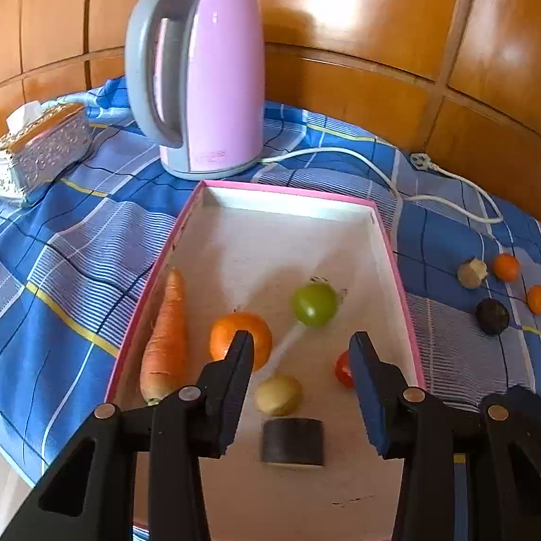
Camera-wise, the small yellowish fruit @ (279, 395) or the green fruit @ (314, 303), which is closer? the small yellowish fruit
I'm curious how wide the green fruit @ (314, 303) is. 1.3 in
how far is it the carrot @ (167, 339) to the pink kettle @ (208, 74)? 10.2 in
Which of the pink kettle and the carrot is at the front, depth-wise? the carrot
